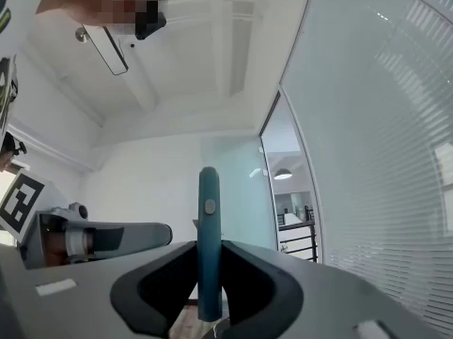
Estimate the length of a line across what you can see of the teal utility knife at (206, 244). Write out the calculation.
Physical size ~ 1.6 cm
Opposite edges: (197, 244), (221, 244)
Size in pixels = 221 - 197 = 24 px
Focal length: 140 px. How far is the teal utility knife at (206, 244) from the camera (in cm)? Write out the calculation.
Distance = focal length * physical size / size in pixels = 140 * 1.6 / 24 = 9.3 cm
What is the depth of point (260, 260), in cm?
6.8
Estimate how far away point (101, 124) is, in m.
2.413
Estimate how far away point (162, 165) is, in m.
2.026
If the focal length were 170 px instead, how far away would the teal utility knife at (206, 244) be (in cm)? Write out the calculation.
Distance = focal length * physical size / size in pixels = 170 * 1.6 / 24 = 11.3 cm
